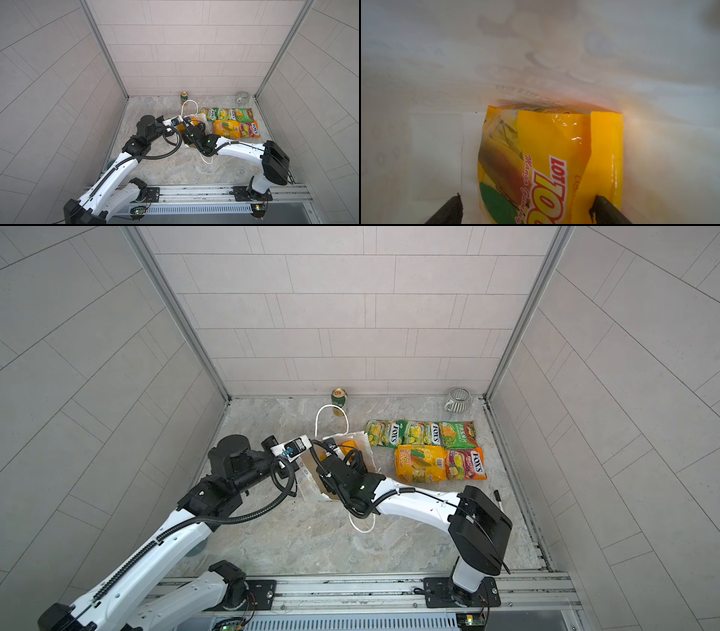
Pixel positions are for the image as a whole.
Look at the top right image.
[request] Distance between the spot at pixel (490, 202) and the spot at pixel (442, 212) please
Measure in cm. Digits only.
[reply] 7.5
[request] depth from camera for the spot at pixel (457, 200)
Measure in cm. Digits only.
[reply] 8.6
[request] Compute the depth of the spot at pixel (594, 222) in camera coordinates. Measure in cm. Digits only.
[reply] 10.0
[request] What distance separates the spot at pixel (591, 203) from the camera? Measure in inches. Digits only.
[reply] 3.9
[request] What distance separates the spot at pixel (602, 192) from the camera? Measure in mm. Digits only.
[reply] 98
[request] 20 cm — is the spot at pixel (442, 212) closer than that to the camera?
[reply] Yes
